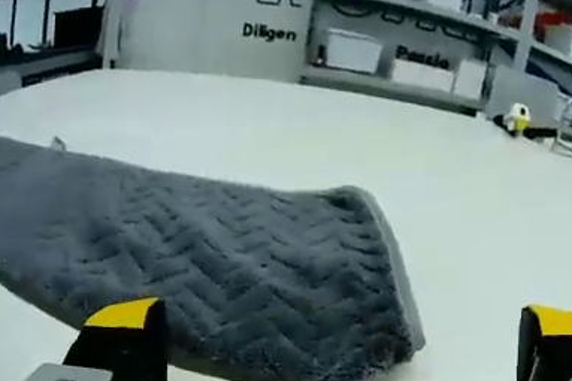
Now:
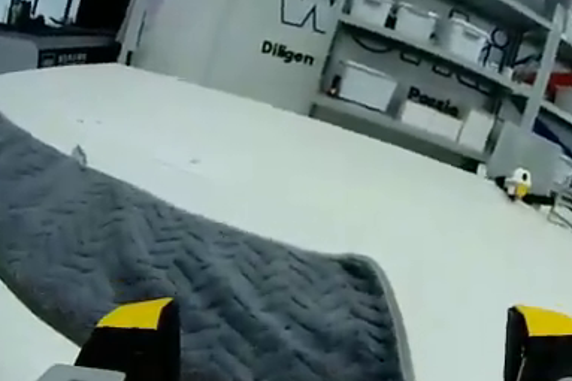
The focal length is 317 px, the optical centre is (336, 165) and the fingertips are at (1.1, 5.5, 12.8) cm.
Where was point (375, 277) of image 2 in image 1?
[364, 206]
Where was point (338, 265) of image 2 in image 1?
[324, 200]
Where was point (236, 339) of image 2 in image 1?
[205, 283]
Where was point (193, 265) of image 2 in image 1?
[163, 216]
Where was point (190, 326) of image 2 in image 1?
[155, 274]
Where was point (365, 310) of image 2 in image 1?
[354, 239]
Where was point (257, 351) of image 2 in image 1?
[230, 294]
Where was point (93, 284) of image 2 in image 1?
[63, 248]
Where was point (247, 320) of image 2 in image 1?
[217, 261]
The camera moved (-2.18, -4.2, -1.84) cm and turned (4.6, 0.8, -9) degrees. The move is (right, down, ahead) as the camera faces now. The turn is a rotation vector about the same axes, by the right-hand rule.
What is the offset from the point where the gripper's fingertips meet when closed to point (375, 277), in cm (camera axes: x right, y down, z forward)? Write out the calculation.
In image 1: (364, 206)
Lens distortion: too large to triangulate
Depth ≈ 24.6 cm
Right of the camera ≈ 3.2 cm
Down from the camera ≈ 9.2 cm
From the fingertips = (right, down, depth) − fingertips = (3.2, 9.2, 24.6) − (1.1, 5.5, 12.8) = (2.1, 3.7, 11.8) cm
Between the fingers? no
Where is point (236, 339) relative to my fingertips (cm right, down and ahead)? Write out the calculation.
In image 1: (205, 283)
Lens distortion: large, but it mostly cancels out here
With the camera's turn undone = (205, 283) rotated by (-4.6, -0.8, 9) degrees = (176, 290)
Shift in x = 176 − 236 = -60 px
Pixels from centre = 176 − 336 = -160 px
Depth = (focal length × move right − pixels from centre × move ahead) ÷ shift = (317 × (-2.18) − (-160) × (-1.84)) ÷ (-60) = (-691.06 − 294.4) ÷ (-60) = -985.46 ÷ (-60) = 16.4 cm
Right of the camera ≈ -6.0 cm
Down from the camera ≈ 10.6 cm
From the fingertips = (right, down, depth) − fingertips = (-6.0, 10.6, 16.4) − (1.1, 5.5, 12.8) = (-7.1, 5.1, 3.6) cm
Between the fingers? no
